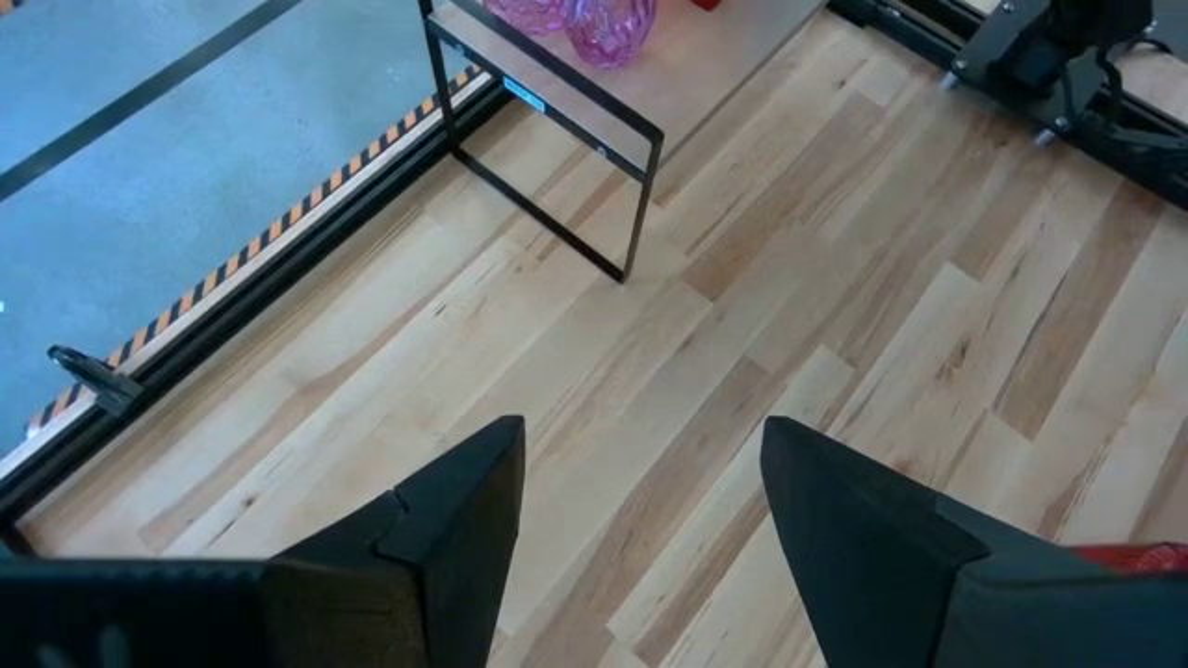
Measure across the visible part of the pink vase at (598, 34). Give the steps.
Actual size ~ 5.1 cm
Endpoints: (568, 34), (646, 34)
Apparent size = 646 - 568 = 78 px
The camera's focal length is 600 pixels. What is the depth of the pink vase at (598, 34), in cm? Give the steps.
Distance from the camera = focal length * actual size / apparent size = 600 * 5.1 / 78 = 39.2 cm
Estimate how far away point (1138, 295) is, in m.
0.53
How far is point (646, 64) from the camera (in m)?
0.41
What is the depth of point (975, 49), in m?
0.59
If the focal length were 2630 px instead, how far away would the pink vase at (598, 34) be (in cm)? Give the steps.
Distance from the camera = focal length * actual size / apparent size = 2630 * 5.1 / 78 = 172.0 cm
